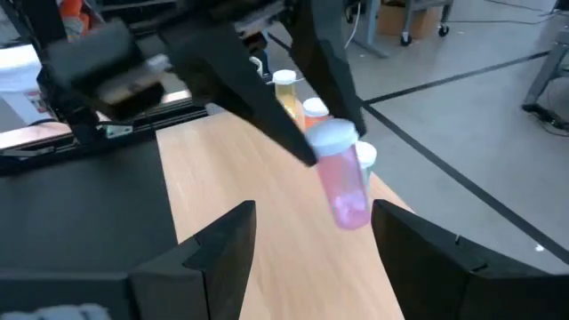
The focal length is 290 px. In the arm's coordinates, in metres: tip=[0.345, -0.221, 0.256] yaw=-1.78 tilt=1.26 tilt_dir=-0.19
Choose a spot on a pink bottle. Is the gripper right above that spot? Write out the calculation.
Pink bottle: at (332, 134)
Where the gripper would land: below the image
Gap right in the image ≈ 0.013 m
Gap up in the image ≈ 0.049 m
Image right, in the arm's axes = (cos(yaw), sin(yaw)) = (cos(-1.78), sin(-1.78)) = (-0.208, -0.978)
Image up, in the arm's axes = (-sin(yaw), cos(yaw)) = (0.978, -0.208)
Move = gap right × image right + gap up × image up = 0.013 × (-0.208, -0.978) + 0.049 × (0.978, -0.208) = (0.045, -0.023) m
Target = tip + move = (0.345, -0.221) + (0.045, -0.023) = (0.390, -0.244) m
Length of the move = √(0.045² + (-0.023)²) = 0.051 m
Lined up (within 0.02 m)? 0.051 ≥ 0.02, so no
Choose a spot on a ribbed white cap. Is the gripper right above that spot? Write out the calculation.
Ribbed white cap: at (285, 76)
Where the gripper would land: below the image
Gap right in the image ≈ -0.014 m
Gap up in the image ≈ 0.253 m
Image right, in the arm's axes = (cos(yaw), sin(yaw)) = (cos(-1.78), sin(-1.78)) = (-0.208, -0.978)
Image up, in the arm's axes = (-sin(yaw), cos(yaw)) = (0.978, -0.208)
Move = gap right × image right + gap up × image up = -0.014 × (-0.208, -0.978) + 0.253 × (0.978, -0.208) = (0.250, -0.039) m
Target = tip + move = (0.345, -0.221) + (0.250, -0.039) = (0.595, -0.260) m
Length of the move = √(0.250² + (-0.039)²) = 0.253 m
Lined up (within 0.02 m)? 0.253 ≥ 0.02, so no
